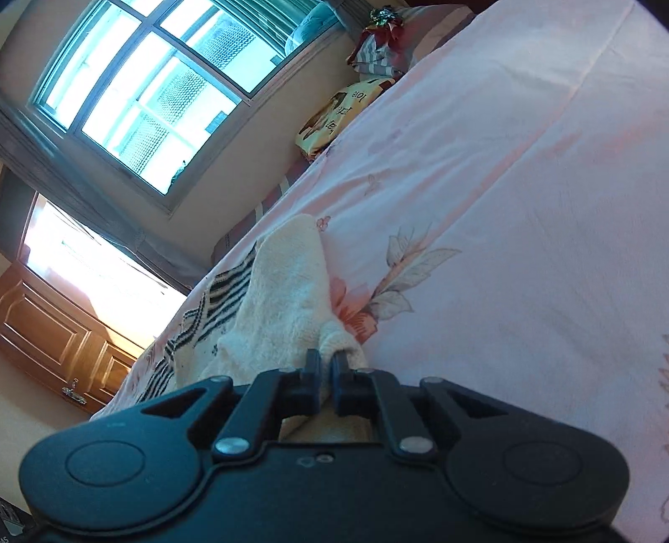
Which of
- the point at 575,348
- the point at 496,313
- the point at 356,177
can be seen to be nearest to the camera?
the point at 575,348

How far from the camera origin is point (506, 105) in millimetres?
177

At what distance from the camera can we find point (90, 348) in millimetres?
1818

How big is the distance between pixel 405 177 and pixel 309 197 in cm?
13.2

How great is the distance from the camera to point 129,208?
1635 mm

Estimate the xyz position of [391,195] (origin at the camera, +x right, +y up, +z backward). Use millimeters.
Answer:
(47, 67, -223)

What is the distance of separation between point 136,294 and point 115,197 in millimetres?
1370

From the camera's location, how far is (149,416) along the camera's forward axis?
0.062 metres

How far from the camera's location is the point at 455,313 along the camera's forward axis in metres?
0.133

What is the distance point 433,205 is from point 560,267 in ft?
0.311

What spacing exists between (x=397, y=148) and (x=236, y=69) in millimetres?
2990

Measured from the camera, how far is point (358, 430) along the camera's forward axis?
0.119m

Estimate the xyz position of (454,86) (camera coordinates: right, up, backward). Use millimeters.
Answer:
(126, 198, -247)

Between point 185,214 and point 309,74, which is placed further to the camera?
point 185,214

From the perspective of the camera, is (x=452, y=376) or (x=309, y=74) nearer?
(x=452, y=376)

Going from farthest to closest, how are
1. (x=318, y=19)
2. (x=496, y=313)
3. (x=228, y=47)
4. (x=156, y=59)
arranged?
(x=228, y=47), (x=318, y=19), (x=156, y=59), (x=496, y=313)

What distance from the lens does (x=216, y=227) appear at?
1.834 meters

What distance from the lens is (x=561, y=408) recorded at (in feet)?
0.259

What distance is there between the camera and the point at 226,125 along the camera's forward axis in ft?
5.131

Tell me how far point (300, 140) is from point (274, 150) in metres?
0.250

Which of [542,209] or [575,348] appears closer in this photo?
[575,348]

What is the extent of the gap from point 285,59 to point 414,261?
184.7 centimetres

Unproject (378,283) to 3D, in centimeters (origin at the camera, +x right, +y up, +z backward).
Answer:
(2.9, 0.1, -18.2)
